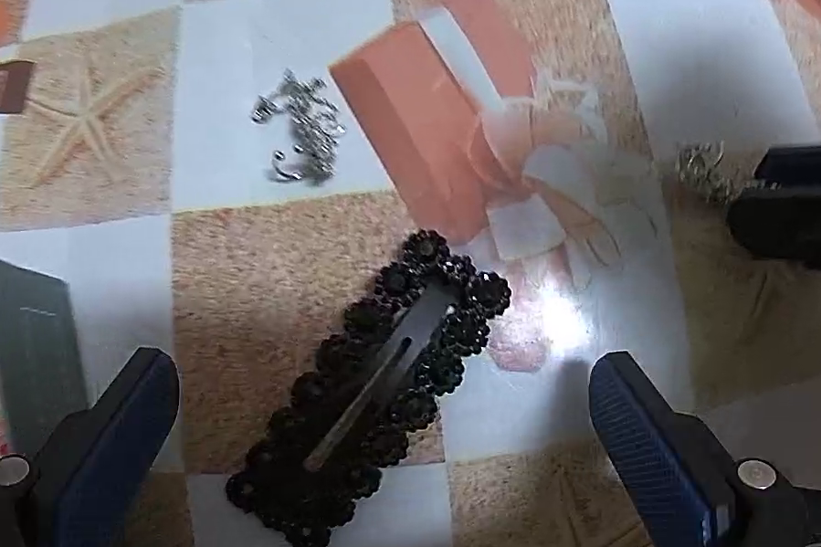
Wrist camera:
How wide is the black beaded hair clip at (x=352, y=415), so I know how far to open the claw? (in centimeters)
2.9 cm
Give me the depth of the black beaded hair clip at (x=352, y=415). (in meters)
0.119 m
